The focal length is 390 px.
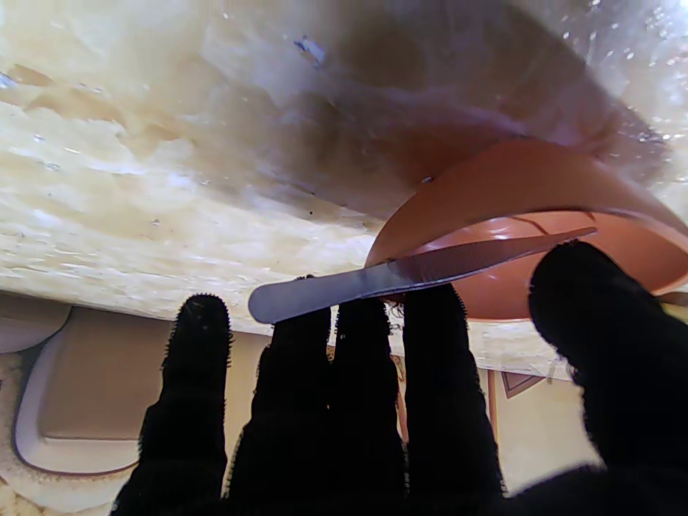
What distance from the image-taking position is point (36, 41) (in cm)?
10.1

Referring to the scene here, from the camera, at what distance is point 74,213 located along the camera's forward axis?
0.19 meters

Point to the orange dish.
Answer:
(535, 216)

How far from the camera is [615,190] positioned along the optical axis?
86 millimetres

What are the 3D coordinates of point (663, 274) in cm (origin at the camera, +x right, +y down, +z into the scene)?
(10.1, 0.5, 11.6)

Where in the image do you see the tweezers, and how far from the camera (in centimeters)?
(414, 271), 10.3 centimeters

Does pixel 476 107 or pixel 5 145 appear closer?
pixel 476 107

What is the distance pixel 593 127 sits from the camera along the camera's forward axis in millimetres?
111

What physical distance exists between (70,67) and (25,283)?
0.25m

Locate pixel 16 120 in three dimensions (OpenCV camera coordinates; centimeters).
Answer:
(-10.4, -4.4, 13.0)

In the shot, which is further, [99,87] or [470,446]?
[99,87]

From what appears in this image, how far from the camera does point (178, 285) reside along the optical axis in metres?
0.28

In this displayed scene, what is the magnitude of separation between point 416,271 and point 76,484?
1.043 feet

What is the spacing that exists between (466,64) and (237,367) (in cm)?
37.1

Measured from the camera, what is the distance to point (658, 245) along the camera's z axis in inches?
4.40

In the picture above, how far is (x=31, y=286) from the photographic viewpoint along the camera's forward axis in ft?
0.99

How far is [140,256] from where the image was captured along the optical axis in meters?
0.23

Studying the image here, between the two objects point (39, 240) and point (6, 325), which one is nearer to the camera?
point (39, 240)

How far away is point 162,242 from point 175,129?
0.10 m
